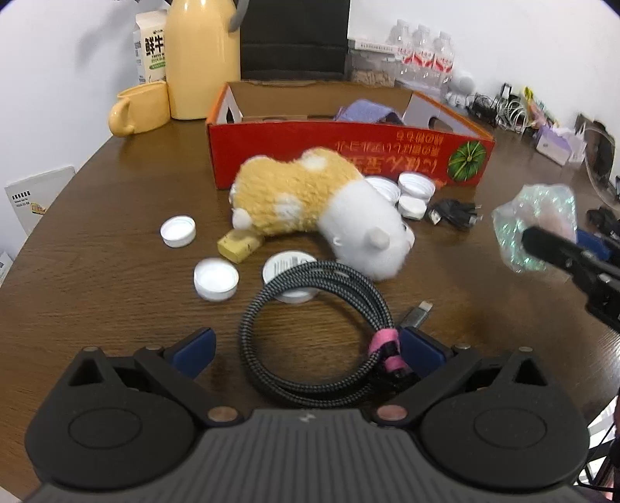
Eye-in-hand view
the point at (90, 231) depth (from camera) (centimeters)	23
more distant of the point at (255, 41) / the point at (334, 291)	point at (255, 41)
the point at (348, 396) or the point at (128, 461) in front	point at (128, 461)
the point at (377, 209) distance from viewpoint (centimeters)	19
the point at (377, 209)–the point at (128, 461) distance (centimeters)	19
